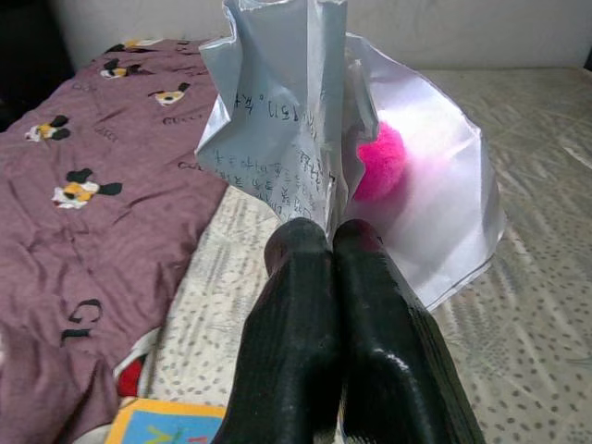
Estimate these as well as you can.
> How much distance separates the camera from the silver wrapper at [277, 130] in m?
The distance from the camera to the silver wrapper at [277, 130] is 0.127 metres.
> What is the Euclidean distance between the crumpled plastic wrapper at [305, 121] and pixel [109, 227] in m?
Taking depth into account, the crumpled plastic wrapper at [305, 121] and pixel [109, 227] are 0.616 metres apart.
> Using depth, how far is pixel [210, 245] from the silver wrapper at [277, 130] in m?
Pixel [210, 245] and the silver wrapper at [277, 130] are 0.522 metres apart.
